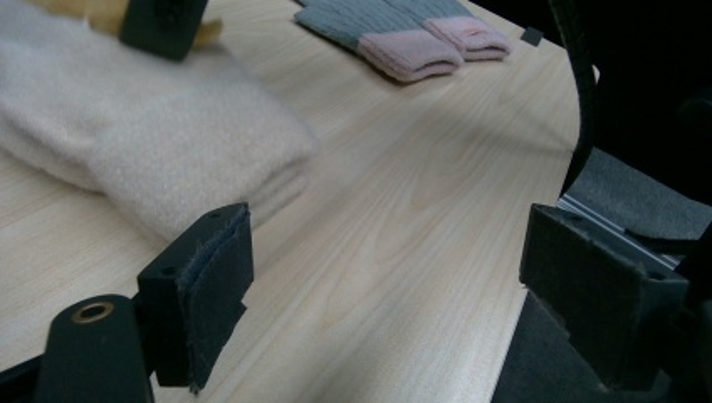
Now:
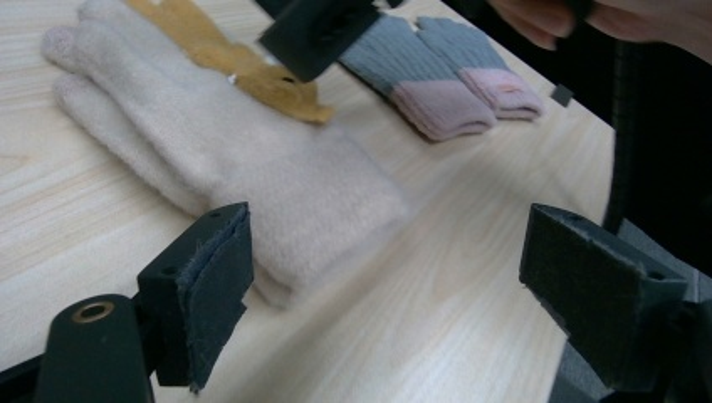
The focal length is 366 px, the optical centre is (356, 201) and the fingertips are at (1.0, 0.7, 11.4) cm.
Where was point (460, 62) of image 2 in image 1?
[424, 15]
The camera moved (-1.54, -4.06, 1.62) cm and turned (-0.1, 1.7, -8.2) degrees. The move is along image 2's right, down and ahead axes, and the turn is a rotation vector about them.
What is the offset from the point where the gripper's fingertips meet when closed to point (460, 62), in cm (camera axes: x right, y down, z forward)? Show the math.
In image 1: (424, 15)
Lens distortion: small
Corrected for the turn = (424, 15) rotated by (0.1, -1.7, 8.2) degrees = (439, 26)
Parallax in y = 26 − 62 = -36 px
Pixels from centre = 26 − 201 = -175 px
Depth = (focal length × move down − pixels from centre × move ahead) ÷ parallax = (366 × (-4.06) − (-175) × 1.62) ÷ (-36) = (-1485.96 − (-283.5)) ÷ (-36) = -1202.46 ÷ (-36) = 33.4 cm
Right of the camera ≈ 9.6 cm
Down from the camera ≈ -12.7 cm
Offset = (right, down, depth) − fingertips = (9.6, -12.7, 33.4) − (1.0, 0.7, 11.4) = (8.6, -13.4, 22.0) cm
Would the fingertips close on that exact spot? no
